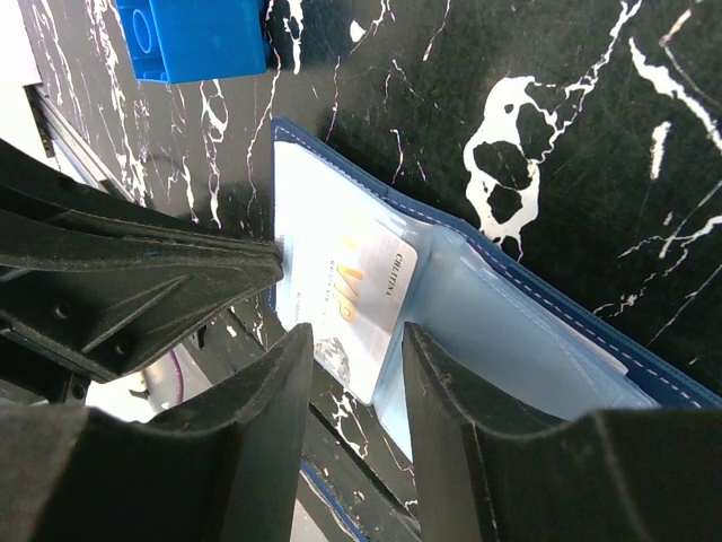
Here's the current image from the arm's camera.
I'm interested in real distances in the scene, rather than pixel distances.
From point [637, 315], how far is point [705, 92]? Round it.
2 inches.
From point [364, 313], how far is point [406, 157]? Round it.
2 inches.
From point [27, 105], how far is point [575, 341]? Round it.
27 inches.
